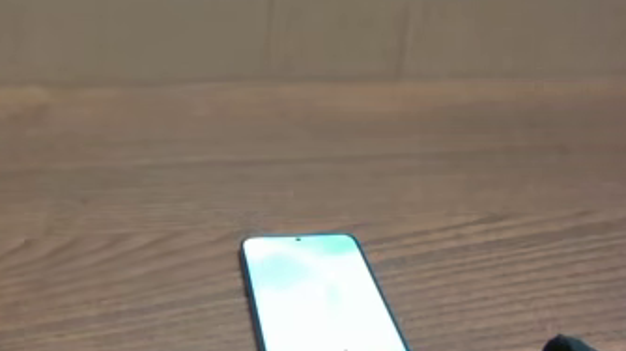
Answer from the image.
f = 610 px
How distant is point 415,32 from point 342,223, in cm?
About 30.7 cm, straight-line.

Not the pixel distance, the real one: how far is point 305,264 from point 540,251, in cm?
Looks like 16.4 cm.

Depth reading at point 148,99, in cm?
Roughly 56.2 cm from the viewpoint.

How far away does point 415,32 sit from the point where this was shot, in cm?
66.0 cm, roughly.

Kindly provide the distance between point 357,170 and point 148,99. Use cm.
My estimate is 21.2 cm.

